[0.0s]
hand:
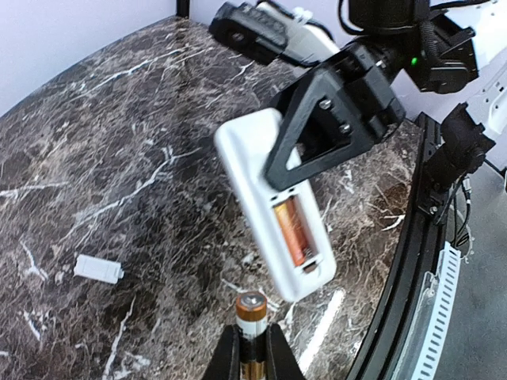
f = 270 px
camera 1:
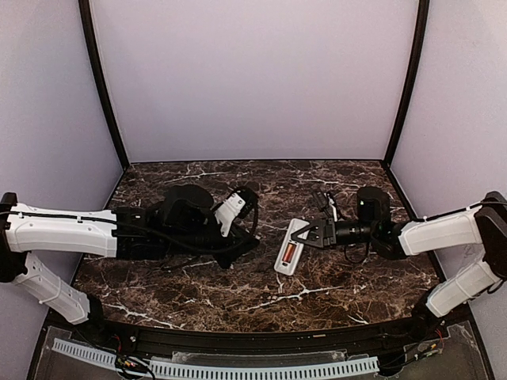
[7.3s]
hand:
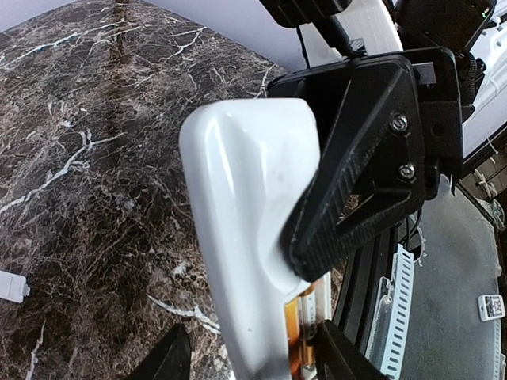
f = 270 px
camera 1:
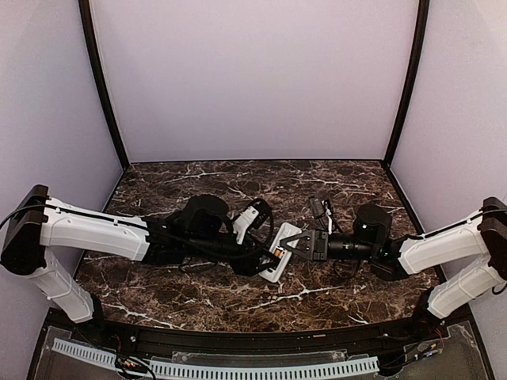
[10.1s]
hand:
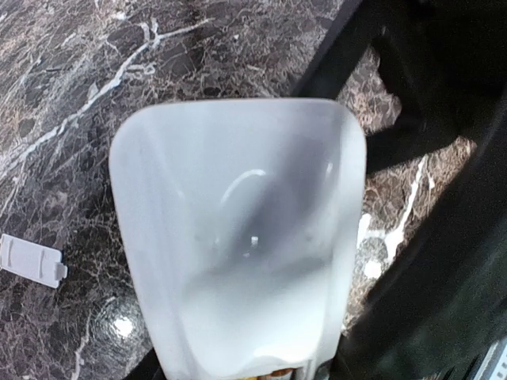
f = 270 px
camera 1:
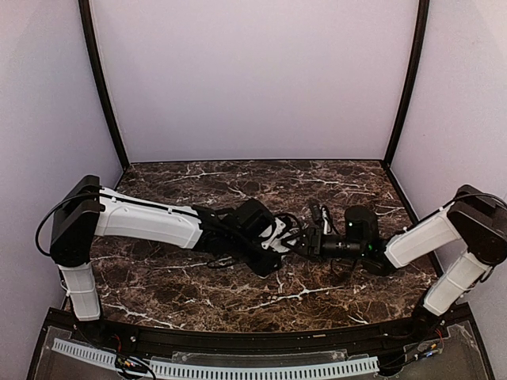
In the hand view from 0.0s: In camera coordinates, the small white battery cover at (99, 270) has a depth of 10.4 in.
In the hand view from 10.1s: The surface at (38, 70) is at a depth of 6.2 in.
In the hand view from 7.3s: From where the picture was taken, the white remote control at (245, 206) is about 2.7 in away.
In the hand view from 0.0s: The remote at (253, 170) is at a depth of 6.5 in.
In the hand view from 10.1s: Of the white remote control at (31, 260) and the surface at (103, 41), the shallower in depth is the white remote control at (31, 260).
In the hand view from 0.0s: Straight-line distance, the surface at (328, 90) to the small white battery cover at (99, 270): 11.3 in.
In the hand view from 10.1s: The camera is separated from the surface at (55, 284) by 5.2 in.
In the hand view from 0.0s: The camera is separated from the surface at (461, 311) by 11.2 in.
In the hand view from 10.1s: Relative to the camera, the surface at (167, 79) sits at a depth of 6.5 in.
